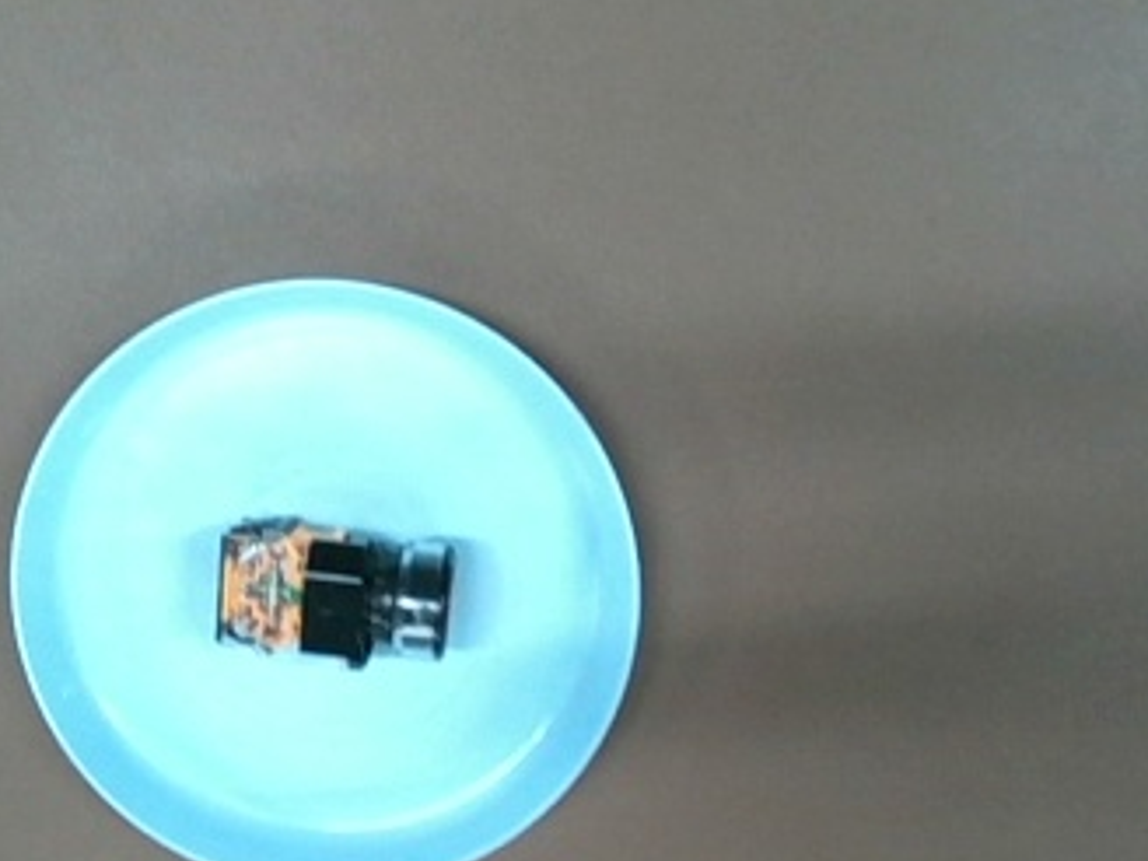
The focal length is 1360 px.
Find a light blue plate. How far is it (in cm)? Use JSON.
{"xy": [372, 407], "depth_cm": 40.1}
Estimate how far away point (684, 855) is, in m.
0.438
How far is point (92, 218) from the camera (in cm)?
39.5
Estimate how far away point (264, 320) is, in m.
0.392
